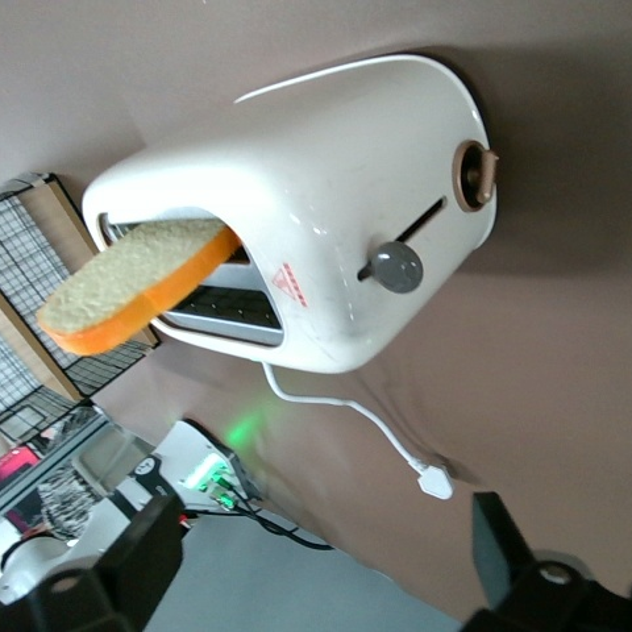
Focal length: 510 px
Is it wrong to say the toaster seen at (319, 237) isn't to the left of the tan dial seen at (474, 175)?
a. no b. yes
b. yes

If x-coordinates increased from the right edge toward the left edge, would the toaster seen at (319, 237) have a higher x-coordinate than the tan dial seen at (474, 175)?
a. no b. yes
b. yes

